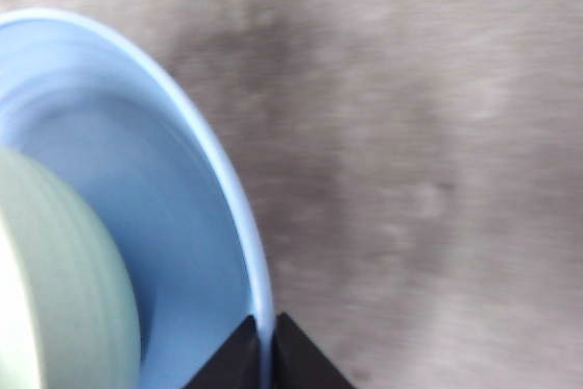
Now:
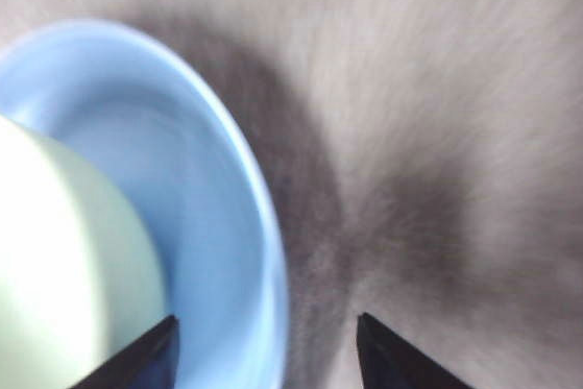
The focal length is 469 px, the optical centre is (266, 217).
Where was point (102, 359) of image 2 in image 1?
moved
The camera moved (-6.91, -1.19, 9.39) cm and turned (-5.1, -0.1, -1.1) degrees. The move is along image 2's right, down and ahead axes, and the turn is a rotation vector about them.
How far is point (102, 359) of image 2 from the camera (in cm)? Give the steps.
Same point in image 1: it moved, so can't triangulate
Estimated depth ≈ 11.7 cm
